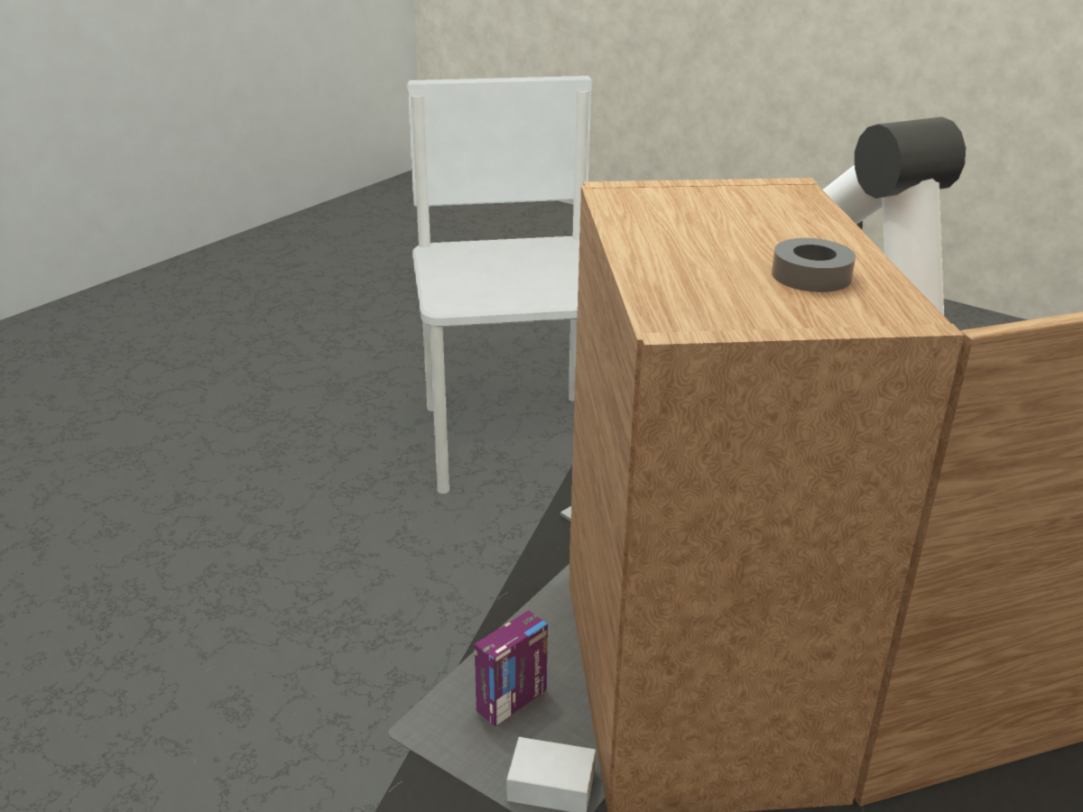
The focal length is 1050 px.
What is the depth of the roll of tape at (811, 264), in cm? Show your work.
Physical span: about 5.8 cm
Edges: (773, 259), (853, 270)
Apparent span = sqrt((853 - 773)^2 + (270 - 259)^2) = 81 px
Depth = focal length * physical span / apparent span = 1050 * 5.8 / 81 = 75.2 cm
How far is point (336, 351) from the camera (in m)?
3.07
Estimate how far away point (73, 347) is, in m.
3.07
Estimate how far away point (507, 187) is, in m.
2.52
